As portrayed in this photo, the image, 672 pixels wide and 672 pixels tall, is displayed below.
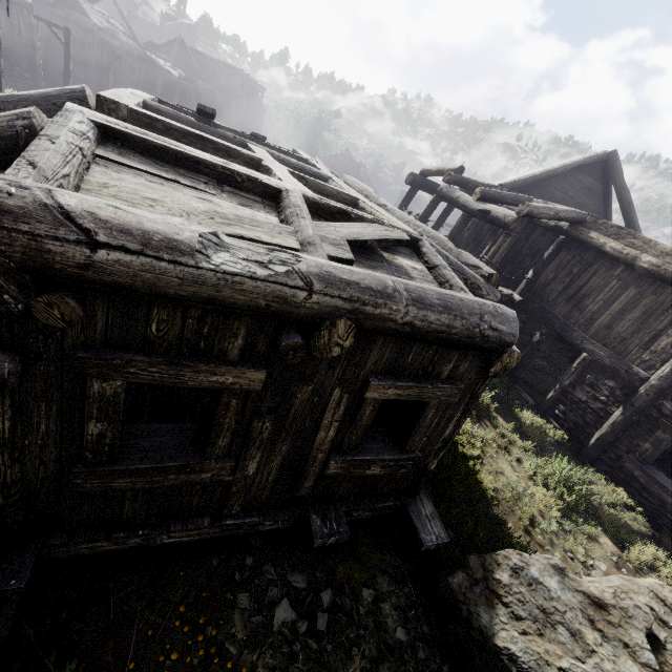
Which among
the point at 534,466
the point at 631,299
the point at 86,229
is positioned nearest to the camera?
the point at 86,229

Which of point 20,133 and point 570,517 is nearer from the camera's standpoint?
point 20,133

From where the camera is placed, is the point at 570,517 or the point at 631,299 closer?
the point at 570,517

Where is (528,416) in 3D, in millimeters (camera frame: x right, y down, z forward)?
(5707, 2379, 9953)

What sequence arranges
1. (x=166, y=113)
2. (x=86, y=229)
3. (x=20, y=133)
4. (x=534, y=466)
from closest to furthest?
(x=86, y=229)
(x=20, y=133)
(x=166, y=113)
(x=534, y=466)

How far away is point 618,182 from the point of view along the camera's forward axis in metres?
14.7

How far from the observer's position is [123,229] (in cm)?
201

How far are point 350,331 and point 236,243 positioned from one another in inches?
45.0

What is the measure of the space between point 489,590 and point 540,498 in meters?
3.69

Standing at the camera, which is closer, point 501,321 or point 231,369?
point 231,369

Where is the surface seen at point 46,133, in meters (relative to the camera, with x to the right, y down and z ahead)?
(-2.36, -1.65, 2.74)

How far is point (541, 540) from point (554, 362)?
11152 mm

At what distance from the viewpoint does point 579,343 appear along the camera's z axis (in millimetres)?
9938

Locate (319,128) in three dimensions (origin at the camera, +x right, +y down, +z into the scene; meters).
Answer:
(-2.69, -34.25, 55.50)

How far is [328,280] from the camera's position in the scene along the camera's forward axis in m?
2.62

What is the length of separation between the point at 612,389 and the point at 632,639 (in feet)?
22.4

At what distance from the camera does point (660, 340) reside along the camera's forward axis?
27.5 ft

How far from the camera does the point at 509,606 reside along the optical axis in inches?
157

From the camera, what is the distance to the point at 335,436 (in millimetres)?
3709

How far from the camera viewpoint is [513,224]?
33.4ft

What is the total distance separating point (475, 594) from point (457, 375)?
2.72m

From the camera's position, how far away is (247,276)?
234 centimetres

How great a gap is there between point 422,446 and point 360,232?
290cm
